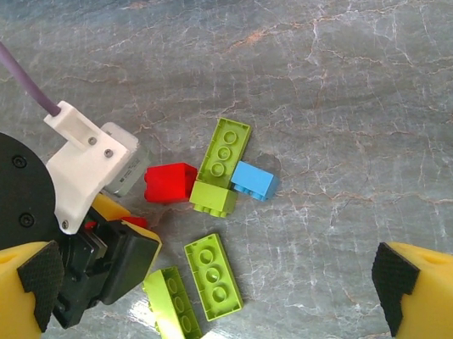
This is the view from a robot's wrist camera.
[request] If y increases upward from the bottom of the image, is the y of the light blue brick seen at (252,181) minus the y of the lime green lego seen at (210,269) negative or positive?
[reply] positive
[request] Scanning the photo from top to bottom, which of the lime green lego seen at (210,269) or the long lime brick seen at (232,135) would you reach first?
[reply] the long lime brick
